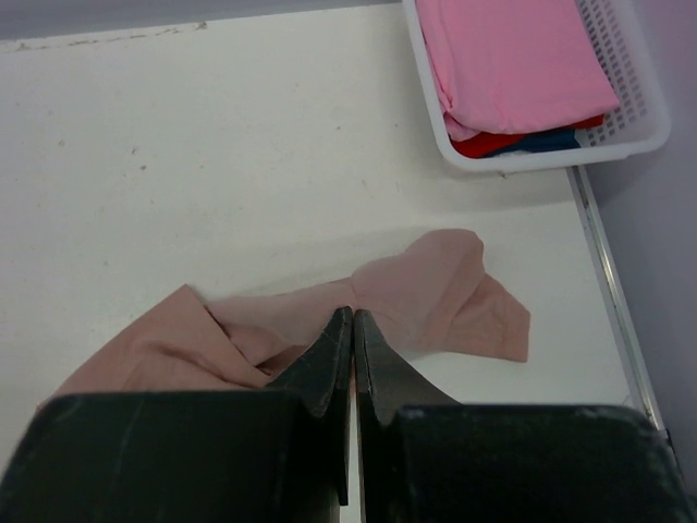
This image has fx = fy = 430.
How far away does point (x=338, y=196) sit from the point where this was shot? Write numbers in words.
five hundred thirty millimetres

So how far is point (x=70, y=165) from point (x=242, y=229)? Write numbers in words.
two hundred thirty-one millimetres

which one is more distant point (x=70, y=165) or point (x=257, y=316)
point (x=70, y=165)

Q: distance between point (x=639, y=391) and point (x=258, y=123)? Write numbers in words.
five hundred seventy-four millimetres

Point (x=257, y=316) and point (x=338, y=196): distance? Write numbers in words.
one hundred eighty-two millimetres

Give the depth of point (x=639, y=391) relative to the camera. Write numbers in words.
five hundred eight millimetres

